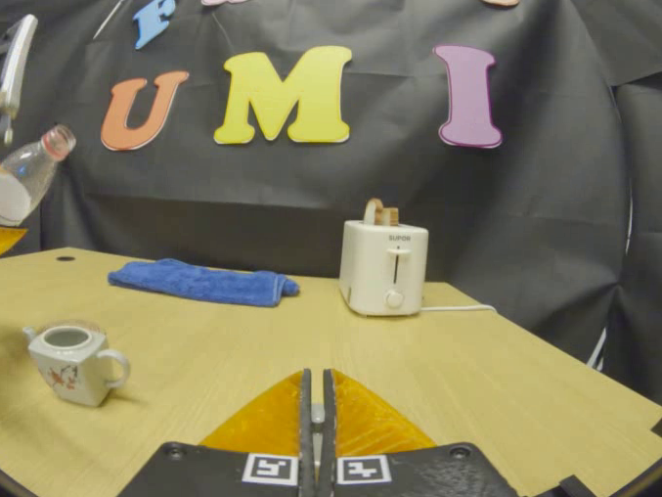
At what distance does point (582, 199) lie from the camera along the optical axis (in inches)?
23.49

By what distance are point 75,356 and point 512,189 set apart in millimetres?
830

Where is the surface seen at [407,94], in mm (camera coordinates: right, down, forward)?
(185, -413, 650)

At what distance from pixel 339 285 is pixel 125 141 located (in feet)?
2.593

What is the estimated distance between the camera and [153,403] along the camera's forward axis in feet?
0.684

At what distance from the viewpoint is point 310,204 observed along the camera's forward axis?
2.371ft

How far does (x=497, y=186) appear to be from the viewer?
656 millimetres

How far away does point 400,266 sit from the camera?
0.500 metres

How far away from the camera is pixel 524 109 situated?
59.6 cm

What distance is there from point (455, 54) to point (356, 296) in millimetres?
693

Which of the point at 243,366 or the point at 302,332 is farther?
the point at 302,332

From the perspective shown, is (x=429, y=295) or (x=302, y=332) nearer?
(x=302, y=332)

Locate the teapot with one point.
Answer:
[73, 362]

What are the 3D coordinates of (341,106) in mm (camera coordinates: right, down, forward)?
(27, -387, 685)

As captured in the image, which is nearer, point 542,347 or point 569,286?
point 542,347

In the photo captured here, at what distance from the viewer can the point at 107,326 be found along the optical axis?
33.7 centimetres

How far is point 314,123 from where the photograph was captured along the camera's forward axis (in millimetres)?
701

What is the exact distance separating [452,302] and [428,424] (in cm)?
42.1
